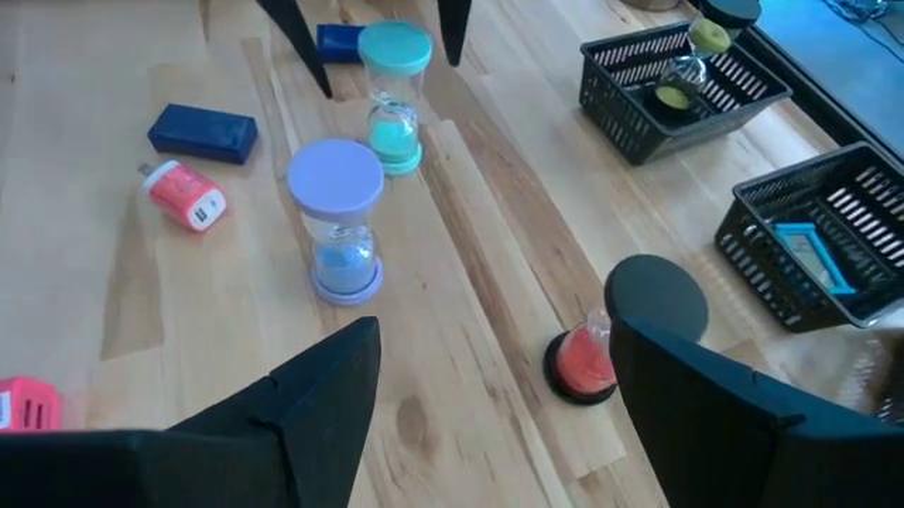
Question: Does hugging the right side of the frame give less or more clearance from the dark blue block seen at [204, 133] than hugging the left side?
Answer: more

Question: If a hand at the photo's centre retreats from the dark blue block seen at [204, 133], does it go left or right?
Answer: right

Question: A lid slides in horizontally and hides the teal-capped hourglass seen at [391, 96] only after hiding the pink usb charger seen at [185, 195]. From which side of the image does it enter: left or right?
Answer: left

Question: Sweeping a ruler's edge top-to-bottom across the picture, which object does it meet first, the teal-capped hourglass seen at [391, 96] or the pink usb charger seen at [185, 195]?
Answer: the teal-capped hourglass

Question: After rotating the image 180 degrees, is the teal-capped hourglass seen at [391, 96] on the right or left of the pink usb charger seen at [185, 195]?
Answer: left

